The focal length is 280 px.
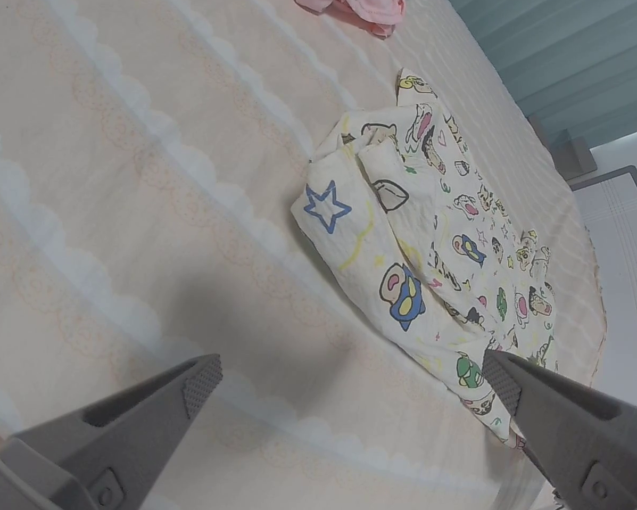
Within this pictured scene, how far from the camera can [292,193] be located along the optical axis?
0.17m

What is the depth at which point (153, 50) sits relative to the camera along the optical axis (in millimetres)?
130

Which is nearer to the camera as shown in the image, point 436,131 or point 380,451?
point 380,451

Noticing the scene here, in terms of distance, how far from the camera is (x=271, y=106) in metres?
0.18

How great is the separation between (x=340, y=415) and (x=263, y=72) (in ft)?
0.79

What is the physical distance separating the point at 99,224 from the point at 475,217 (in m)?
0.37

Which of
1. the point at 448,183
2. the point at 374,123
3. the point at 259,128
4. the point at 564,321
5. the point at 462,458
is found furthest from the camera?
the point at 564,321

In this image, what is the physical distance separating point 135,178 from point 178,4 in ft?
0.47

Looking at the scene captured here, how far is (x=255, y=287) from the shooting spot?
14.8 centimetres

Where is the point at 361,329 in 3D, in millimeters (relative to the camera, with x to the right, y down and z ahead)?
(28, 51, 185)

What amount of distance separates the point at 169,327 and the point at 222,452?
6.7 cm

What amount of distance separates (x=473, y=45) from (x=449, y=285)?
41.06 inches

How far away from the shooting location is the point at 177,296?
12.5 cm

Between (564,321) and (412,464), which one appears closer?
(412,464)

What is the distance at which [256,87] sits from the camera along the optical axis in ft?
0.56

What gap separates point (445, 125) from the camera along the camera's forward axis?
0.31 metres

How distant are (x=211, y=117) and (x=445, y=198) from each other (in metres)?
0.25

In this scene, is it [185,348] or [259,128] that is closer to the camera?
[185,348]

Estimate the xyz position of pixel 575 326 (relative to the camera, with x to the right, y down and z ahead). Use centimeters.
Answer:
(62.6, 19.9, 50.5)

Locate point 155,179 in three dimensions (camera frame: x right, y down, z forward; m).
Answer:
(-0.083, -0.036, 0.127)

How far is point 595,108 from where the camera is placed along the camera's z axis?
3.051 ft

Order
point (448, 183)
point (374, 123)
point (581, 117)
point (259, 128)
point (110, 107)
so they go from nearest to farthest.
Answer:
1. point (110, 107)
2. point (259, 128)
3. point (374, 123)
4. point (448, 183)
5. point (581, 117)

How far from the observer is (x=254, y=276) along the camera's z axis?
0.15 meters
